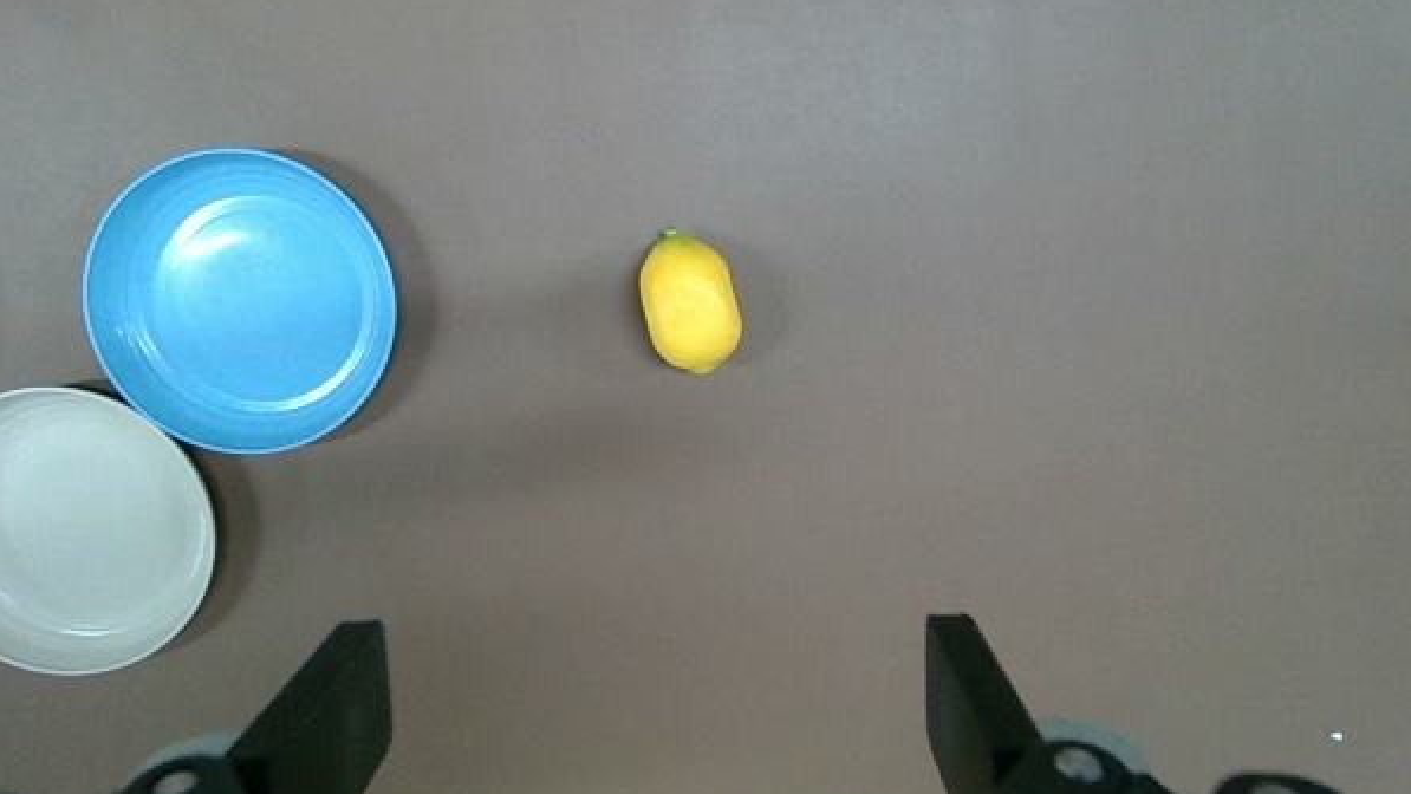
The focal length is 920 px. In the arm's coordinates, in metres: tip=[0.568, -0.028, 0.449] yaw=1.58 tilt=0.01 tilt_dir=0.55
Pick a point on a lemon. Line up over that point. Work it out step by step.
Lemon: pixel (691, 306)
Spot straight below the gripper: (692, 314)
Error right in the image: about -0.001 m
Error up in the image: about 0.006 m
Image right, in the arm's axes = (cos(yaw), sin(yaw)) = (cos(1.58), sin(1.58)) = (-0.009, 1.000)
Image up, in the arm's axes = (-sin(yaw), cos(yaw)) = (-1.000, -0.009)
Move = error right * image right + error up * image up = -0.001 * (-0.009, 1.000) + 0.006 * (-1.000, -0.009) = (-0.006, -0.001) m
Goal = tip + move = (0.568, -0.028) + (-0.006, -0.001) = (0.562, -0.029) m
Distance to move = sqrt((-0.006)^2 + (-0.001)^2) = 0.006 m
Lined up to begin with (within 0.02 m)? 0.006 < 0.02, so yes
